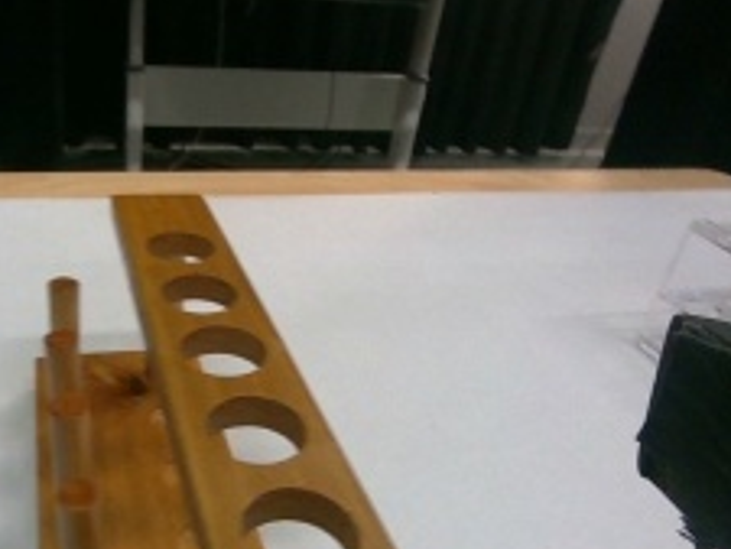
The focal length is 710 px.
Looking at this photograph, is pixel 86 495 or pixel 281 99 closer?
pixel 86 495

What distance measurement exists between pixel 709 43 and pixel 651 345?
51.22 inches

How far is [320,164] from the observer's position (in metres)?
2.339

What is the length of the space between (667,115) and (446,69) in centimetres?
101.9

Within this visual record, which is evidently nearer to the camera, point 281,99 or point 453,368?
point 453,368

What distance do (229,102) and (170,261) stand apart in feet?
5.474

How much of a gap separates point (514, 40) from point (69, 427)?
2.579 m

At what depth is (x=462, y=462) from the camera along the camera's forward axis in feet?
0.953

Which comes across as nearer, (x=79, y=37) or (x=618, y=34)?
(x=79, y=37)

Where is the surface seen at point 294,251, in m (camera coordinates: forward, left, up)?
(0.427, 0.044, 0.014)

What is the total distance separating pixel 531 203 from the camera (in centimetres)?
57.3

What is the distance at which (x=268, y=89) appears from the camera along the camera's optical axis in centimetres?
183.6

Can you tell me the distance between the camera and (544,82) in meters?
2.690

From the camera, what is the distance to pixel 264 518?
0.140m

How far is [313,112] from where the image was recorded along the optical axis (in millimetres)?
1920

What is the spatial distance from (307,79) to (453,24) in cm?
76.6

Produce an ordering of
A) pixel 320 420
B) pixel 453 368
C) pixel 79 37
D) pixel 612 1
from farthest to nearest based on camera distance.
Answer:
pixel 612 1 → pixel 79 37 → pixel 453 368 → pixel 320 420

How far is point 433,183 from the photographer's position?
63.8 cm

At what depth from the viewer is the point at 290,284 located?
392mm

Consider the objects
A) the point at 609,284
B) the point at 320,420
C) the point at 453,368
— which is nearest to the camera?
the point at 320,420

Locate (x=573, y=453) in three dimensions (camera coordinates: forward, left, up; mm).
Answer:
(312, -85, -75)

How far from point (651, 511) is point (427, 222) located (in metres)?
0.258

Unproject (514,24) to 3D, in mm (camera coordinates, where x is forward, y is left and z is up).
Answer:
(2515, -479, 828)
